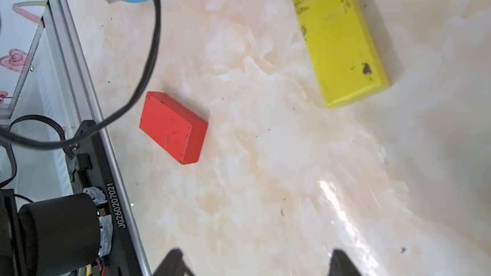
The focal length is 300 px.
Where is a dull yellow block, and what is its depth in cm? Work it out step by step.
Location: (340, 46)
Edge pixels: (301, 30), (360, 9)
Size in pixels = sqrt((360 - 301)^2 + (30 - 9)^2) = 63 px
Actual size ≈ 3.0 cm
Depth = focal length * actual size / size in pixels = 300 * 3.0 / 63 = 14.3 cm
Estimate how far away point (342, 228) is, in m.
0.150
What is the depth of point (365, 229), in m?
0.143
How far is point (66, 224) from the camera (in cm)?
24.9
